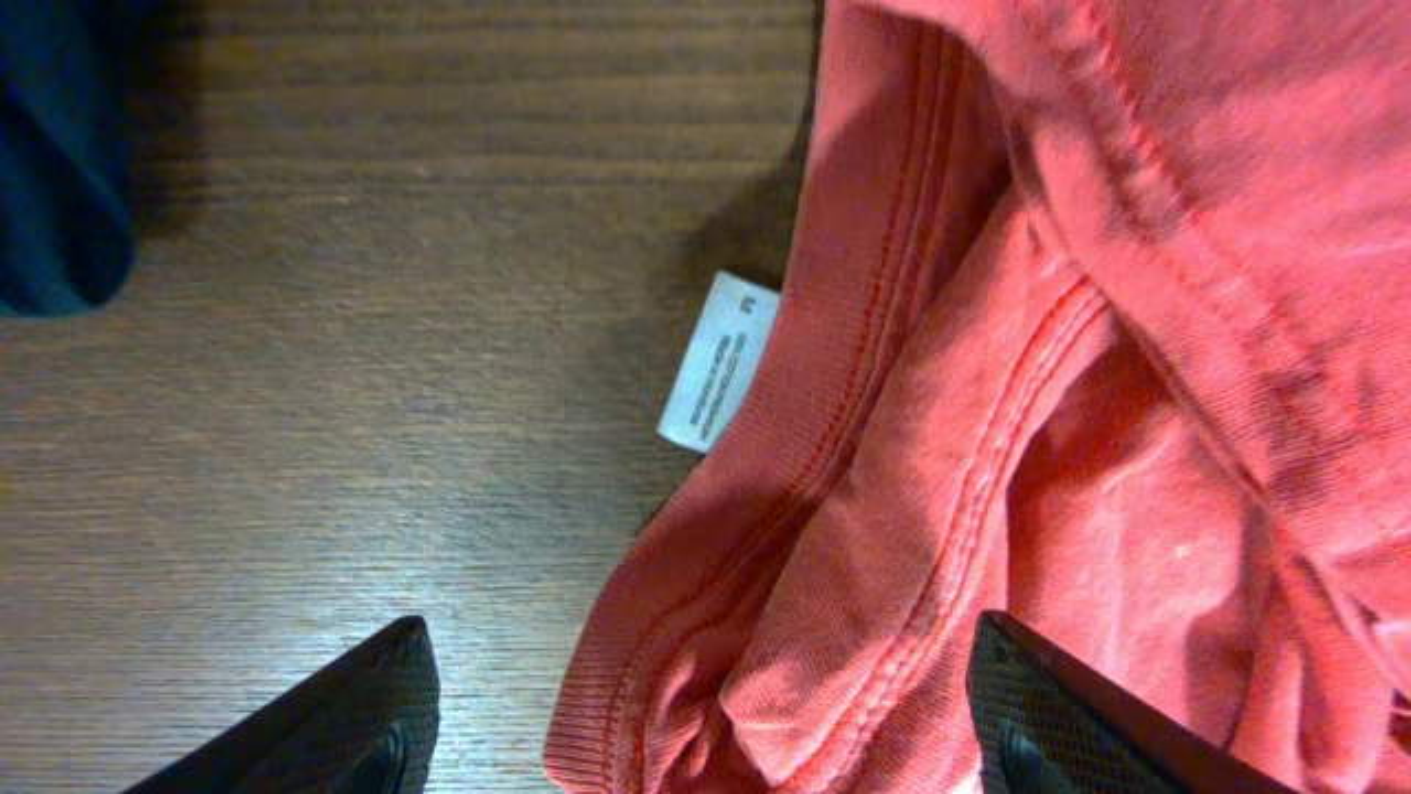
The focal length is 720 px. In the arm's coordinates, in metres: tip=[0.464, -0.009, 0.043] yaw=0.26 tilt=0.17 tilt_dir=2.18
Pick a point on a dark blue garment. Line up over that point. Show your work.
Dark blue garment: pixel (67, 221)
Where the gripper would land: (716, 533)
Error right in the picture ≈ -0.102 m
Error up in the picture ≈ 0.054 m
Picture right, in the arm's axes = (cos(yaw), sin(yaw)) = (cos(0.26), sin(0.26)) = (0.966, 0.257)
Picture up, in the arm's axes = (-sin(yaw), cos(yaw)) = (-0.257, 0.966)
Move = error right × picture right + error up × picture up = -0.102 × (0.966, 0.257) + 0.054 × (-0.257, 0.966) = (-0.112, 0.026) m
New position = tip + move = (0.464, -0.009) + (-0.112, 0.026) = (0.352, 0.017) m
Length of the move = √((-0.112)² + 0.026²) = 0.115 m
Lined up already (within 0.02 m)? 0.115 ≥ 0.02, so no
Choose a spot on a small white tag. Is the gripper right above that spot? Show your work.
Small white tag: pixel (713, 378)
Where the gripper would land: (716, 533)
Error right in the picture ≈ -0.002 m
Error up in the picture ≈ 0.025 m
Picture right, in the arm's axes = (cos(yaw), sin(yaw)) = (cos(0.26), sin(0.26)) = (0.966, 0.257)
Picture up, in the arm's axes = (-sin(yaw), cos(yaw)) = (-0.257, 0.966)
Move = error right × picture right + error up × picture up = -0.002 × (0.966, 0.257) + 0.025 × (-0.257, 0.966) = (-0.008, 0.024) m
New position = tip + move = (0.464, -0.009) + (-0.008, 0.024) = (0.456, 0.015) m
Length of the move = √((-0.008)² + 0.024²) = 0.025 m
Lined up (within 0.02 m)? 0.025 ≥ 0.02, so no
